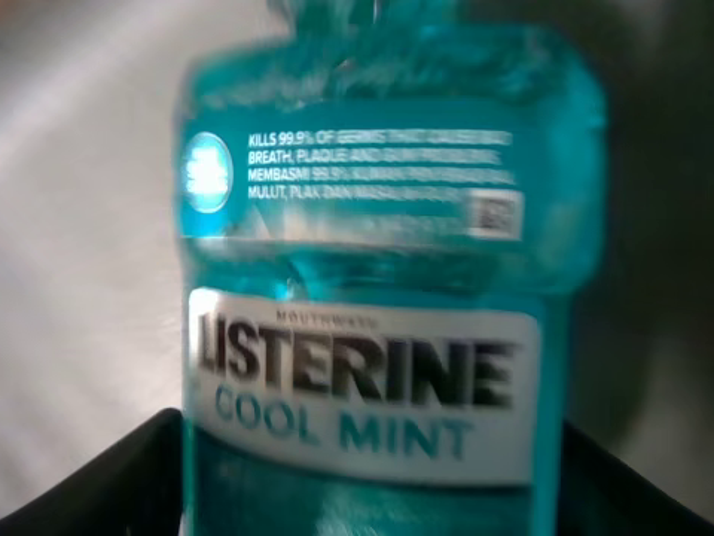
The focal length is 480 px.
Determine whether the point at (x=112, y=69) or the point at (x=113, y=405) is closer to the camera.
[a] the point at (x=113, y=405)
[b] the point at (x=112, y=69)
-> [b] the point at (x=112, y=69)
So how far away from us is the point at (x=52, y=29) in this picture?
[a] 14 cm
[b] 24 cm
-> [a] 14 cm
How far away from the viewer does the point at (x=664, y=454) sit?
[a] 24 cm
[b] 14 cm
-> [b] 14 cm
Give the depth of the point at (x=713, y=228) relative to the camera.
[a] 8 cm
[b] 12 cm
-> [b] 12 cm
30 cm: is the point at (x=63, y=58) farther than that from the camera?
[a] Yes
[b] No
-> [b] No
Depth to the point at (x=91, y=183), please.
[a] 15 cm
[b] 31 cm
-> [a] 15 cm
